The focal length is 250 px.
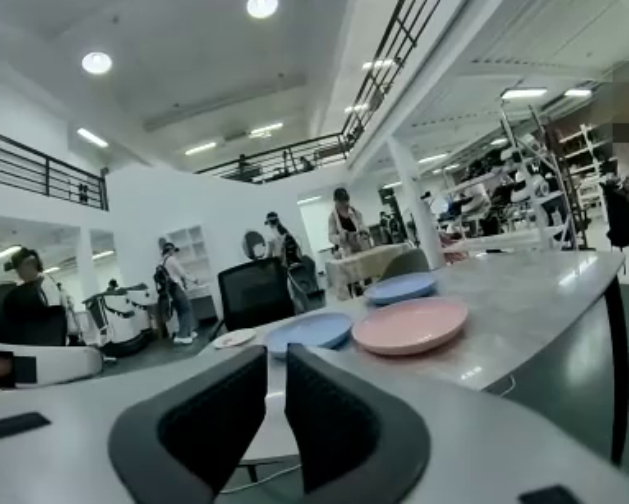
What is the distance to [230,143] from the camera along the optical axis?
8184 millimetres

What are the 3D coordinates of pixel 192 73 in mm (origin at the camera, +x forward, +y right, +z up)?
(4621, -2823, 4323)

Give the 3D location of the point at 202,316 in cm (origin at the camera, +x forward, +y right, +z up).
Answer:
(411.8, -195.4, -118.3)

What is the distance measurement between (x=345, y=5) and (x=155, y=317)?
6.54m

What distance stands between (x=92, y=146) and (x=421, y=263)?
8426 mm

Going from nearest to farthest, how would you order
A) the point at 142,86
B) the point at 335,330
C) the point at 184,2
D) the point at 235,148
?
the point at 335,330
the point at 184,2
the point at 142,86
the point at 235,148

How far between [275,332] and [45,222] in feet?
14.26

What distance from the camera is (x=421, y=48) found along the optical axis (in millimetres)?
2225

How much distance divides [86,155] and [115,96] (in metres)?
2.08

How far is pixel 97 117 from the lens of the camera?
4.12 meters

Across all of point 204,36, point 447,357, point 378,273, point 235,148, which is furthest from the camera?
point 235,148

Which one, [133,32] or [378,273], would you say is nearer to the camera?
[378,273]

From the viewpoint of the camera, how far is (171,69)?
4205mm

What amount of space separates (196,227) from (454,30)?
461.8cm

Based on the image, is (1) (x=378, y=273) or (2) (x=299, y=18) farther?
(2) (x=299, y=18)

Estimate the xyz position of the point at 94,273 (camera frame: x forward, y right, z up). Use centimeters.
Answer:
(339.4, -384.4, -48.0)

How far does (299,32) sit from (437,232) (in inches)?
207.88

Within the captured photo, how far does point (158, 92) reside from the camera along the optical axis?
15.593 ft

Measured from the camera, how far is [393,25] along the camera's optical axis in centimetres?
265.0

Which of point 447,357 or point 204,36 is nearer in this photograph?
point 447,357

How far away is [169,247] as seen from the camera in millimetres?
3864

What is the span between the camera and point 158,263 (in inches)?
160.30

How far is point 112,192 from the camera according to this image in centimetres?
400.7
